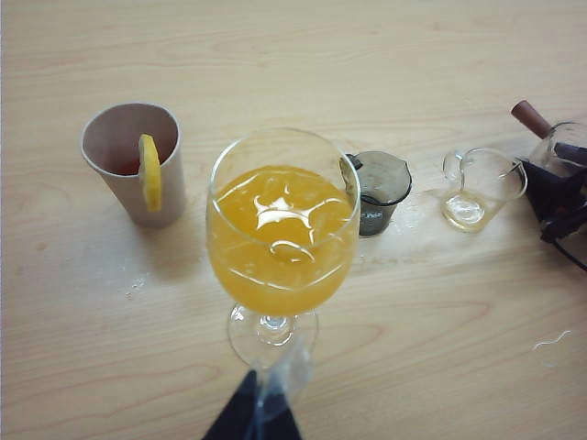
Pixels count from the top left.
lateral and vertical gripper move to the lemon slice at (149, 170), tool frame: 0.091 metres left, 0.023 metres down
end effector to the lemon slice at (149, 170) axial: 0.188 metres
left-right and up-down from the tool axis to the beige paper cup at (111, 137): 0.149 metres left, 0.027 metres down
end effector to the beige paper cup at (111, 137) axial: 0.268 metres
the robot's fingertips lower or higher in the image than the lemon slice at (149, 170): lower
